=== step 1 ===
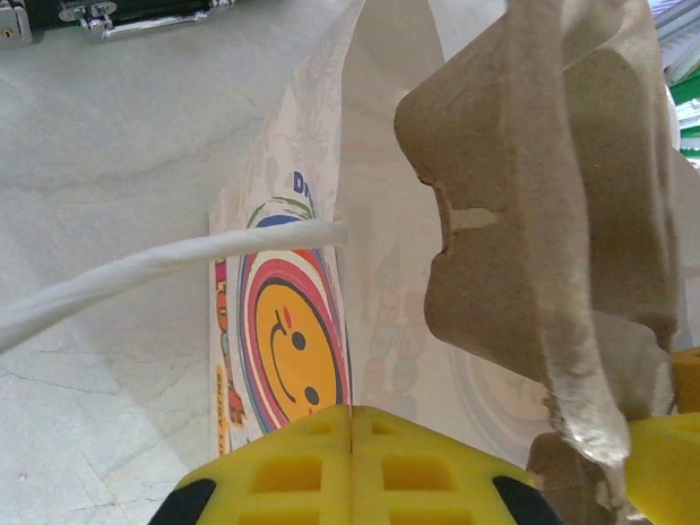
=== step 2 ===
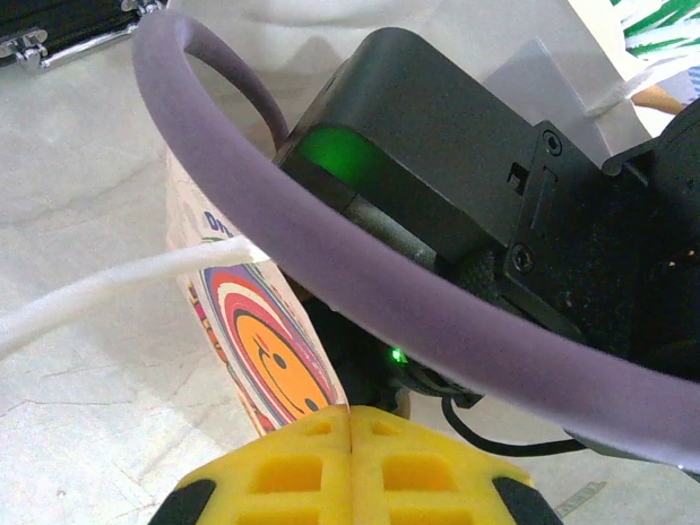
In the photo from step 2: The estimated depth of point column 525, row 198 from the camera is 112 mm.
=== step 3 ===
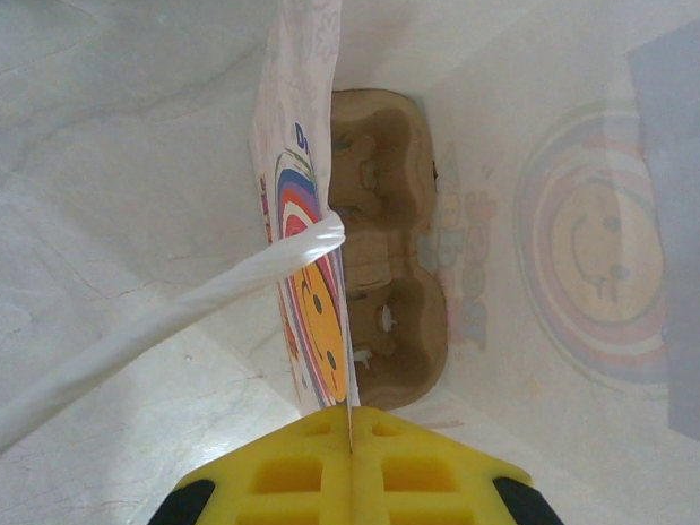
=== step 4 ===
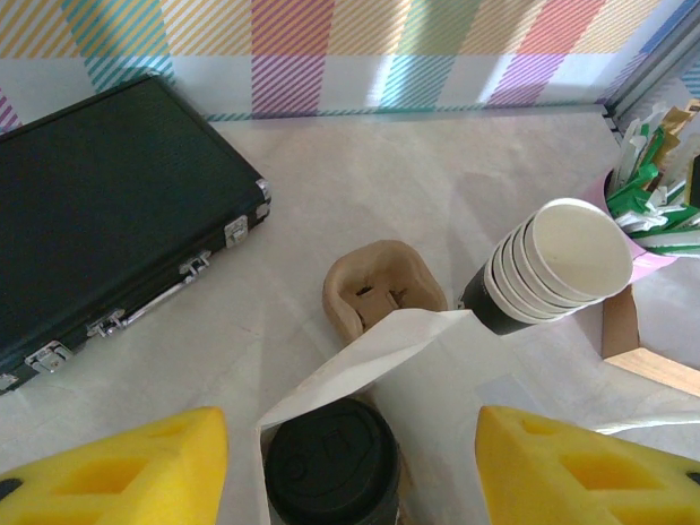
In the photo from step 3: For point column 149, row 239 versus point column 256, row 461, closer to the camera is point column 256, row 461.
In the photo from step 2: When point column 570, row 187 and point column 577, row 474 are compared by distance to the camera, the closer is point column 570, row 187.
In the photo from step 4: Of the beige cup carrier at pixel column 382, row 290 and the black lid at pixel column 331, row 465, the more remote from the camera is the beige cup carrier.
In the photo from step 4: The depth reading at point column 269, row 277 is 476 mm.
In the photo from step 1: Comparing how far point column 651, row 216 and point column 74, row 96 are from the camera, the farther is point column 74, row 96.
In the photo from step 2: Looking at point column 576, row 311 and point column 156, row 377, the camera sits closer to point column 576, row 311.
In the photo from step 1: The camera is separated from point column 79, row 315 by 286 mm.
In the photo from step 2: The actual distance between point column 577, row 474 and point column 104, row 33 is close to 588 mm.
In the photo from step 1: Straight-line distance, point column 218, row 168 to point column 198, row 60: 90 mm.
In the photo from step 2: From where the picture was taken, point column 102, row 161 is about 329 mm away.
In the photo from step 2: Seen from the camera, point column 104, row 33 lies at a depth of 342 mm.
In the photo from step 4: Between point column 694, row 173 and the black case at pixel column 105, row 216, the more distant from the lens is the black case at pixel column 105, row 216.
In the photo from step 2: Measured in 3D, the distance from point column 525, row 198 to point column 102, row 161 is 321 mm.
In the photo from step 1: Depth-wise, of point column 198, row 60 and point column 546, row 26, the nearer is point column 546, row 26.
